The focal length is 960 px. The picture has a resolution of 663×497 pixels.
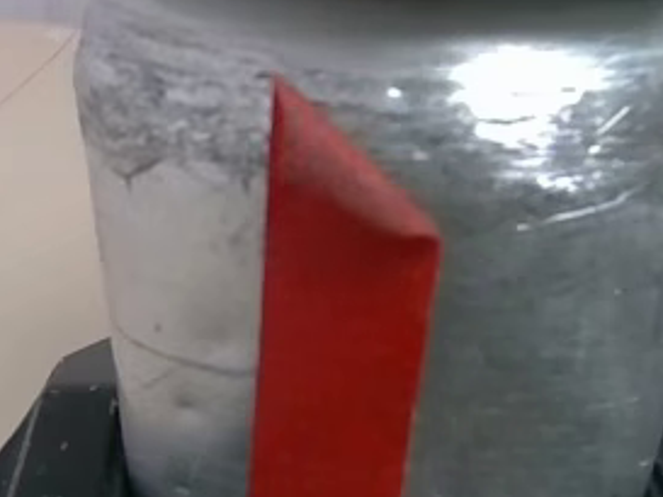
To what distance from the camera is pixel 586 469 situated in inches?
2.48

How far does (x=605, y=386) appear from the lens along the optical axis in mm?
61

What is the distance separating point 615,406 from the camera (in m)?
0.063

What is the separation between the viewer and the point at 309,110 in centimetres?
5.6

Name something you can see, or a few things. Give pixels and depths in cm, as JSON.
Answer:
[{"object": "jar", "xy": [535, 447], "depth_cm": 6.1}]

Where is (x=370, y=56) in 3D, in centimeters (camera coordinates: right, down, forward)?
(0.2, -1.1, 5.6)

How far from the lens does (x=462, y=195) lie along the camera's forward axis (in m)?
0.056

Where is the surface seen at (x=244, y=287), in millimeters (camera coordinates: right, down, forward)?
(-5, 2, 59)

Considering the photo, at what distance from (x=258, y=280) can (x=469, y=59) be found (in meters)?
0.018

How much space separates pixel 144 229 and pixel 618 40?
0.102 feet

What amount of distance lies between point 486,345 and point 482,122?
0.013 meters

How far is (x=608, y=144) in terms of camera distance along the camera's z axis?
5.8 centimetres

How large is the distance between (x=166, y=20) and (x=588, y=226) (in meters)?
0.029

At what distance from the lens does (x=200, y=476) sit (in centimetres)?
6.4

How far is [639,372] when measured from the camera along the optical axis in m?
0.063
